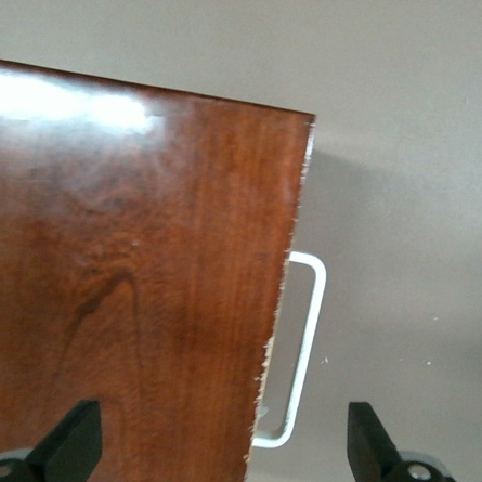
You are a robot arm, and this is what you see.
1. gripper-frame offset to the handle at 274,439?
Right by 0.030 metres; down by 0.099 metres; forward by 0.176 metres
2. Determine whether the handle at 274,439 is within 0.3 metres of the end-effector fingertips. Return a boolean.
True
